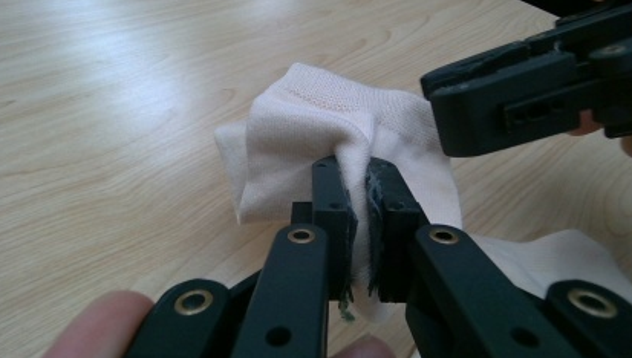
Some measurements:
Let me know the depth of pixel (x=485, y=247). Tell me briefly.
About 6.7 inches.
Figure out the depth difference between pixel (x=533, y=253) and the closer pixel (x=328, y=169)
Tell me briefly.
About 2.8 inches.
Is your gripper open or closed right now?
It is closed, pinching a fold of the fabric.
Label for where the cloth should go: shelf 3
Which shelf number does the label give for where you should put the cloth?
The label says shelf 3.
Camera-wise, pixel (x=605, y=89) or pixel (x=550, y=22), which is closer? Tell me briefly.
pixel (x=605, y=89)
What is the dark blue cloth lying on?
The cloth is pale, not dark blue, and it is lying on a light wood-grain surface.
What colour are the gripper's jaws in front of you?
Black
